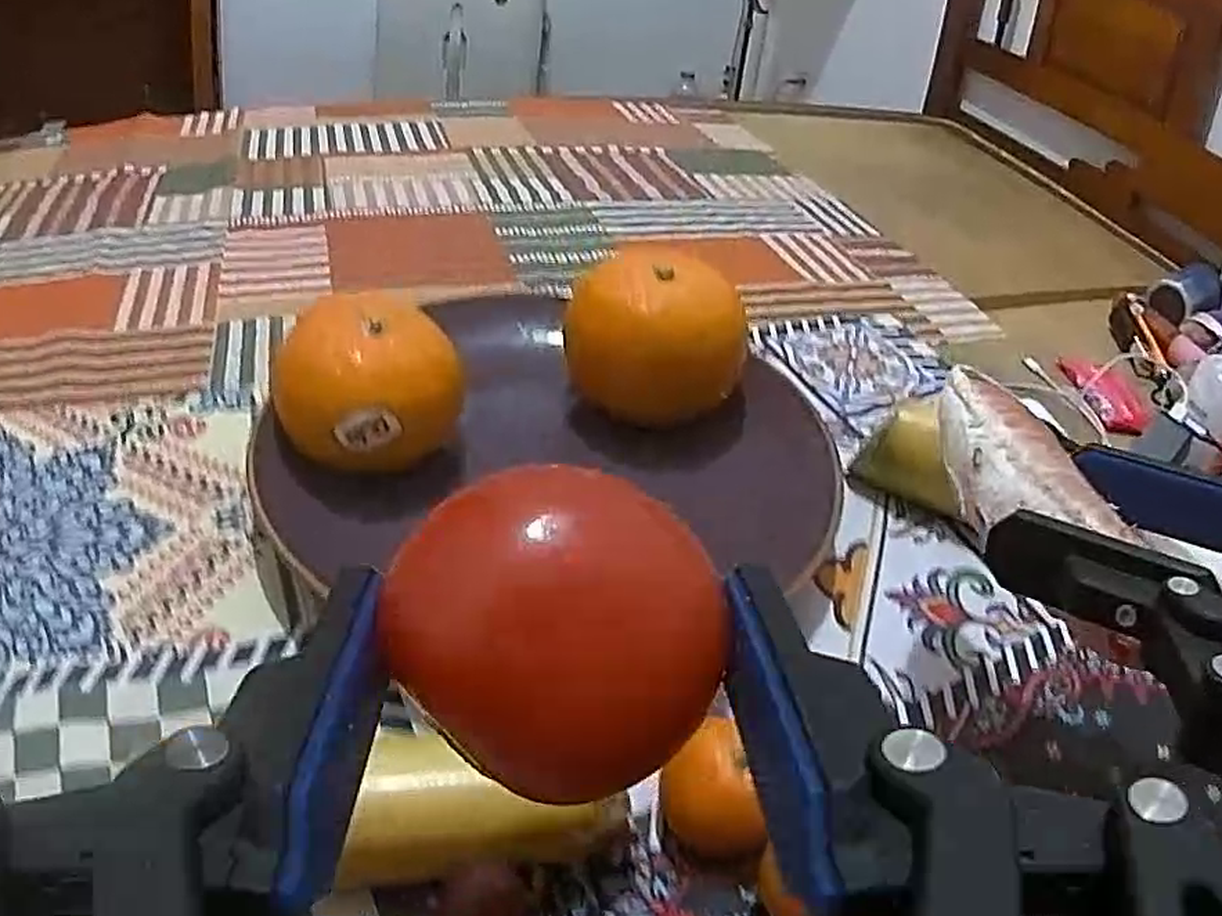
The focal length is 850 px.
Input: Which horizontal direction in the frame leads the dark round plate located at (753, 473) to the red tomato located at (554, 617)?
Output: left
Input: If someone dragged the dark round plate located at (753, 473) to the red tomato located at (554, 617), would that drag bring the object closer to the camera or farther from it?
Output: closer
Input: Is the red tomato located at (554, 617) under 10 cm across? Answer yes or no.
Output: yes
